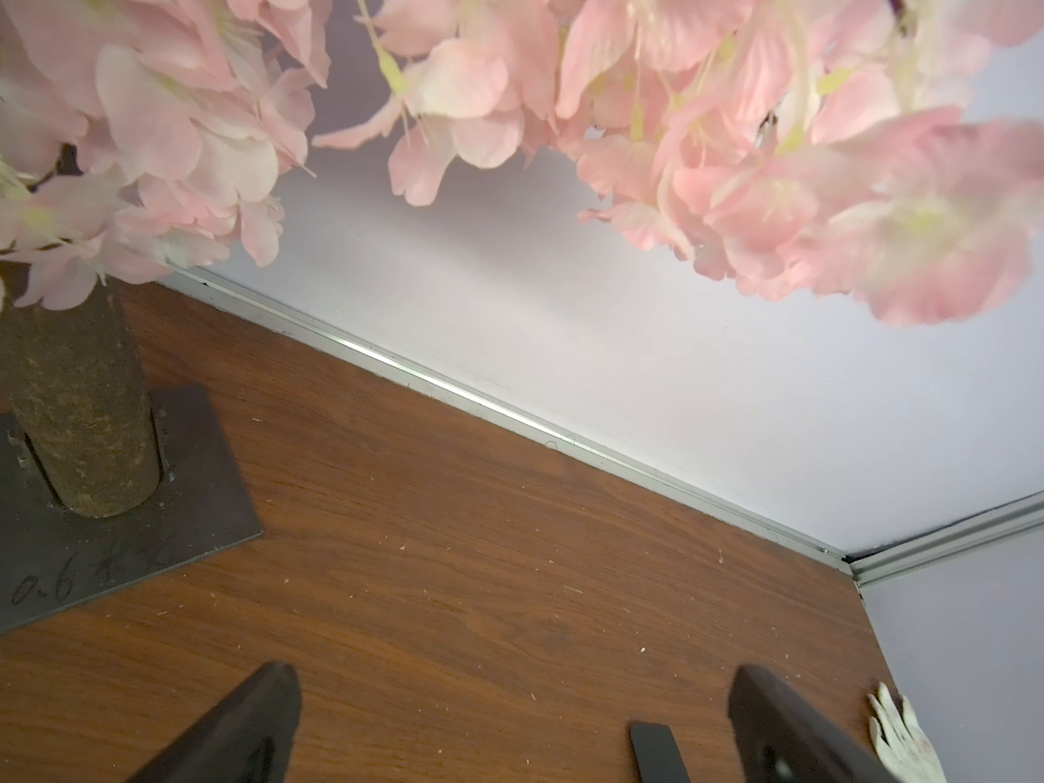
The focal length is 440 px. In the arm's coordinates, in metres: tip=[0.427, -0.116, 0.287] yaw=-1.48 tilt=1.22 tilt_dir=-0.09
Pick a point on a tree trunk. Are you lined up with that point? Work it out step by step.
Tree trunk: at (62, 357)
Where the gripper would land if it went straight down: (323, 762)
Gap right in the image ≈ -0.161 m
Gap up in the image ≈ 0.113 m
Image right, in the arm's axes = (cos(yaw), sin(yaw)) = (cos(-1.48), sin(-1.48)) = (0.091, -0.996)
Image up, in the arm's axes = (-sin(yaw), cos(yaw)) = (0.996, 0.091)
Move = gap right * image right + gap up * image up = -0.161 * (0.091, -0.996) + 0.113 * (0.996, 0.091) = (0.098, 0.171) m
New position = tip + move = (0.427, -0.116) + (0.098, 0.171) = (0.525, 0.055) m
Distance to move = sqrt(0.098^2 + 0.171^2) = 0.197 m
Lined up (within 0.02 m)? 0.197 >= 0.02, so no
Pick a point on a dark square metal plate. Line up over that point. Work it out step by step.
Dark square metal plate: at (49, 558)
Where the gripper would land if it went straight down: (323, 762)
Gap right in the image ≈ -0.187 m
Gap up in the image ≈ 0.088 m
Image right, in the arm's axes = (cos(yaw), sin(yaw)) = (cos(-1.48), sin(-1.48)) = (0.091, -0.996)
Image up, in the arm's axes = (-sin(yaw), cos(yaw)) = (0.996, 0.091)
Move = gap right * image right + gap up * image up = -0.187 * (0.091, -0.996) + 0.088 * (0.996, 0.091) = (0.071, 0.194) m
New position = tip + move = (0.427, -0.116) + (0.071, 0.194) = (0.498, 0.078) m
Distance to move = sqrt(0.071^2 + 0.194^2) = 0.207 m
Lined up to begin with (within 0.02 m)? 0.207 >= 0.02, so no
